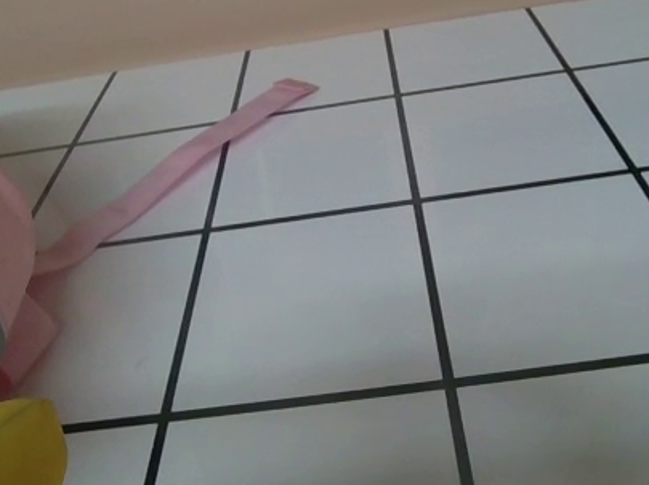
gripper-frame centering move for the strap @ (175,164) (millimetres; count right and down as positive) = [-103, 65]
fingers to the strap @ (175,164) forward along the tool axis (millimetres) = 251
